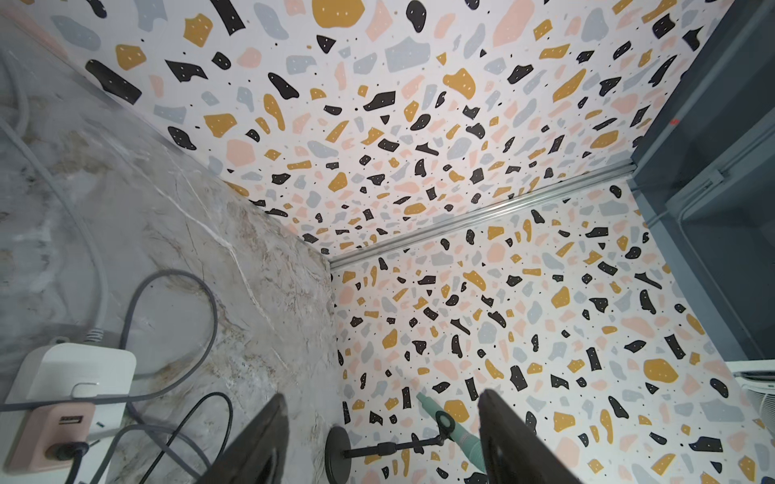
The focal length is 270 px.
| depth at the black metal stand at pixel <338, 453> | 63.9 centimetres |
